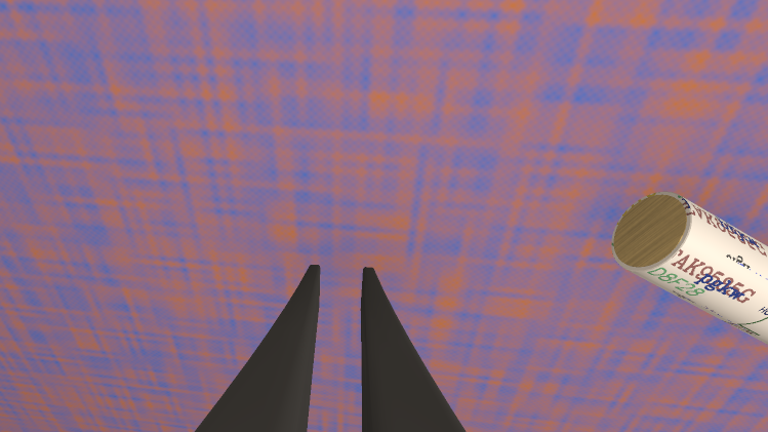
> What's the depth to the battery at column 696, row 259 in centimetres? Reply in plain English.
The z-distance from the camera to the battery at column 696, row 259 is 10.9 cm.
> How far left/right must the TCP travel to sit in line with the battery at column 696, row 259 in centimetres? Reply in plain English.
The lateral shift required before the jaws line up with the battery at column 696, row 259 is 7.9 cm to the right.
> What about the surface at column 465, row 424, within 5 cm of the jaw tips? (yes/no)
No
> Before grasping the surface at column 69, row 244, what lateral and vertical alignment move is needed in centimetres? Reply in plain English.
For a straight-on approach to the surface at column 69, row 244, shift the end effector 9.0 cm to the left and 0.4 cm up.
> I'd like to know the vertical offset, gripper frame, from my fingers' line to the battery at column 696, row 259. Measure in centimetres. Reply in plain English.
Relative to where the jaws point in the wrist view, the battery at column 696, row 259 is 2.7 cm up.
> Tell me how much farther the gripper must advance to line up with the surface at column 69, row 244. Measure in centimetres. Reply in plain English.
To be level with the surface at column 69, row 244, the gripper must still advance 1.4 cm.
